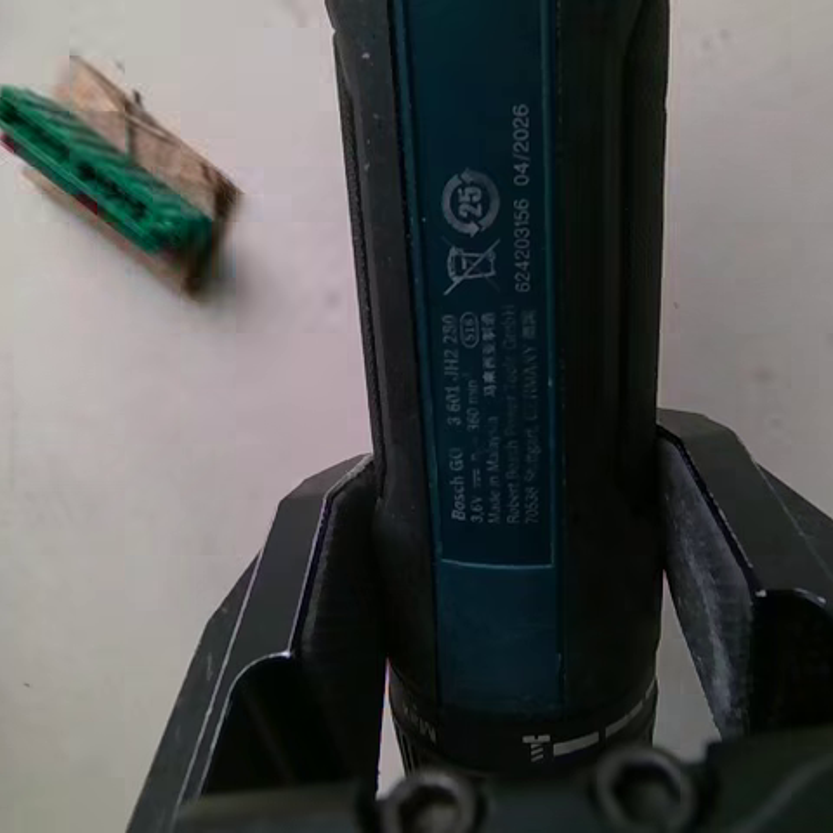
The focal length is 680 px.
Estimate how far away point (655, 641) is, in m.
0.086
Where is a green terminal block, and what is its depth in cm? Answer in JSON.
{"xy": [54, 143], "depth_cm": 13.4}
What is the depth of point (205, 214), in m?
0.140
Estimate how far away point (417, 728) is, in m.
0.087
